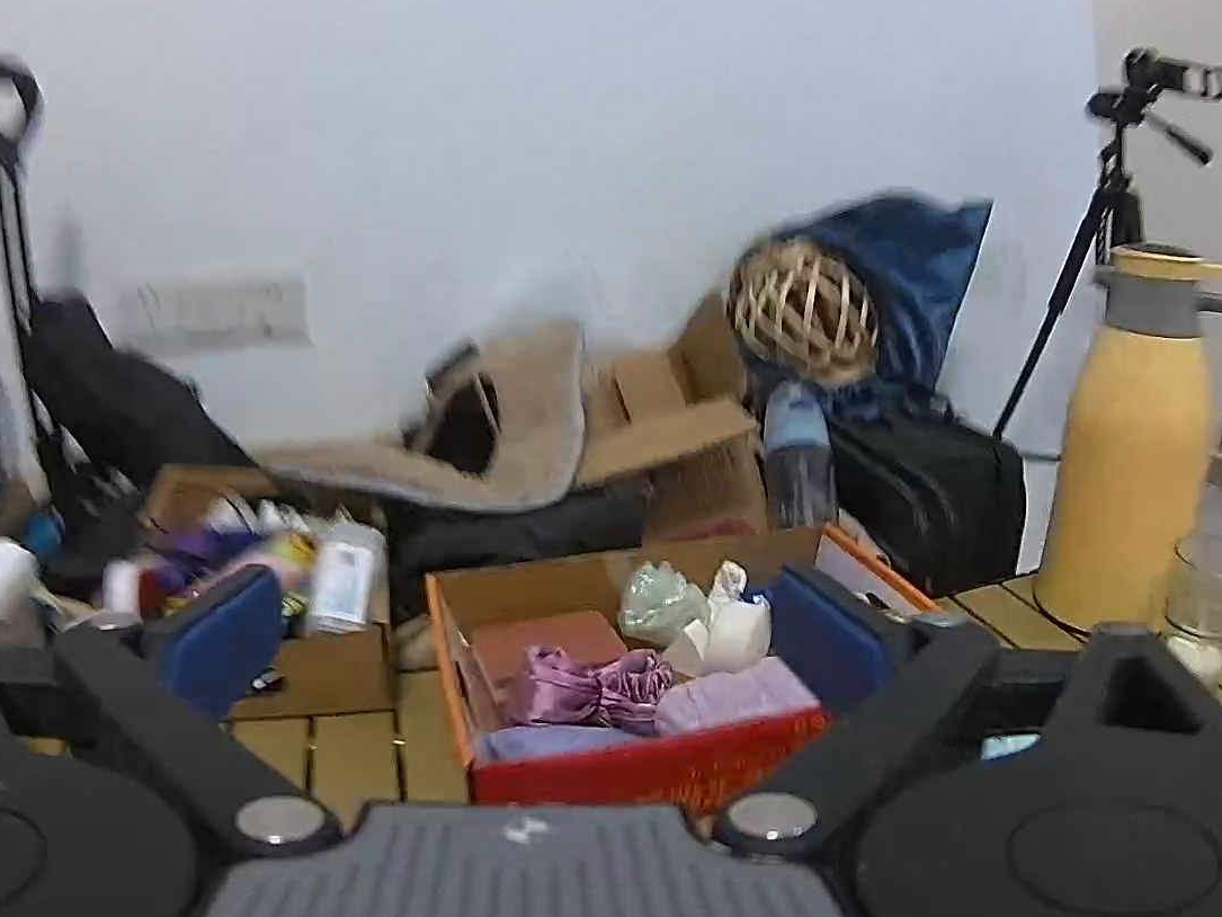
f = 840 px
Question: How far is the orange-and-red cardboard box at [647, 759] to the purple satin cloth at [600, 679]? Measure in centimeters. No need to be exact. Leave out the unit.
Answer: 11

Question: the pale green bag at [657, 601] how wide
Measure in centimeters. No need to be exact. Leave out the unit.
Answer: 6

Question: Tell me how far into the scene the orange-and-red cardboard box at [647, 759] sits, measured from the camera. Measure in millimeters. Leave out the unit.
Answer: 407

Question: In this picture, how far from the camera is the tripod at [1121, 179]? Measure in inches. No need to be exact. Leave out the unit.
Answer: 38

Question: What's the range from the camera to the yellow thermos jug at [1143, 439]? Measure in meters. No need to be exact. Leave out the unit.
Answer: 0.52

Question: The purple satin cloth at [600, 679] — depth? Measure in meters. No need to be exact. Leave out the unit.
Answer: 0.52

